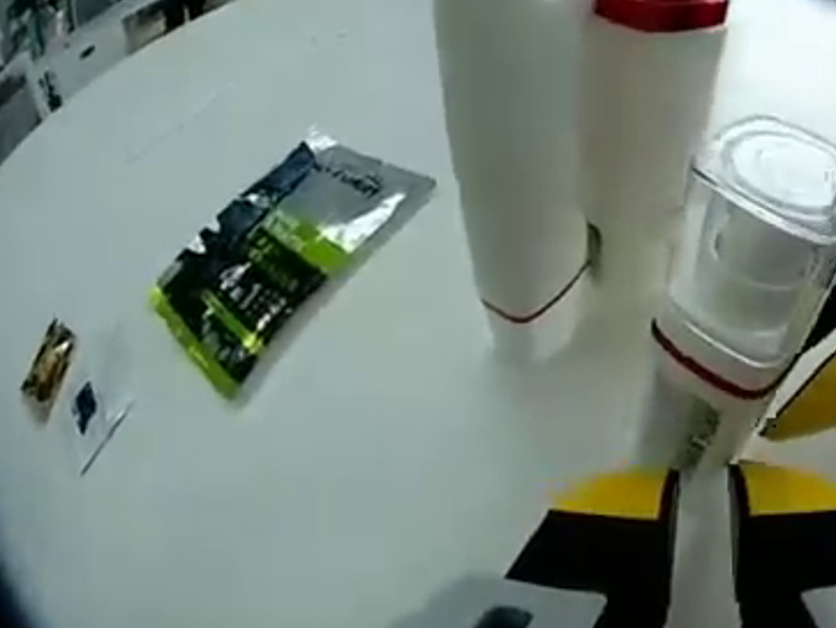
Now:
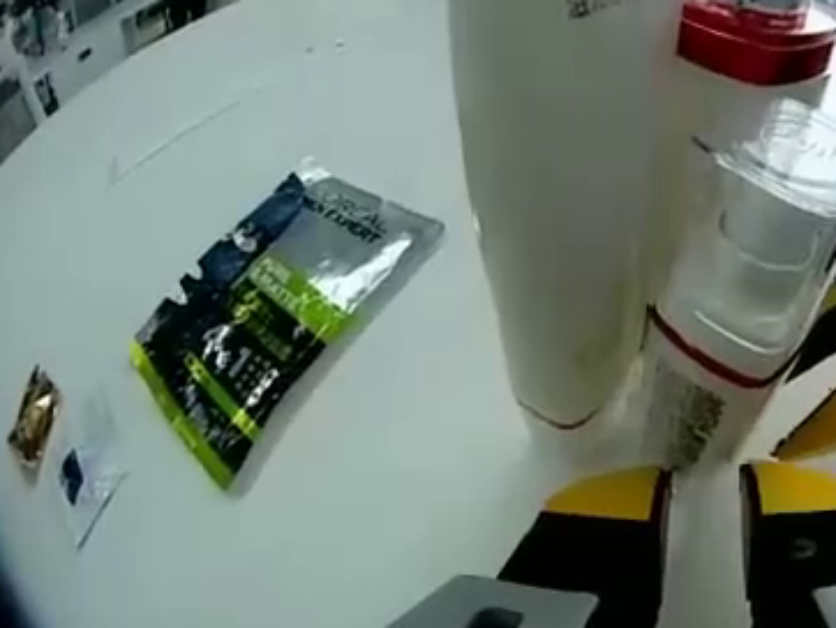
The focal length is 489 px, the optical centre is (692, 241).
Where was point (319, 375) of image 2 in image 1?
[322, 302]
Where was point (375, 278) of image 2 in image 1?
[374, 224]
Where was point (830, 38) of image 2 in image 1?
out of view
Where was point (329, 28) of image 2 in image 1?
[331, 21]
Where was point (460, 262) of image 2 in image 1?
[448, 210]
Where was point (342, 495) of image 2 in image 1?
[334, 396]
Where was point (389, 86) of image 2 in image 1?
[388, 70]
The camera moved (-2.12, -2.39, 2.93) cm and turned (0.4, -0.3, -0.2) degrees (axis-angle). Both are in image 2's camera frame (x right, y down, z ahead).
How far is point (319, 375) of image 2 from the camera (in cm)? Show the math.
Same point in image 1: (322, 302)
Lens distortion: too large to triangulate
Depth ≈ 14.3 cm
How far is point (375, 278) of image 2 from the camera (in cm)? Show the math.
Same point in image 1: (374, 224)
Lens distortion: too large to triangulate
Depth ≈ 18.0 cm
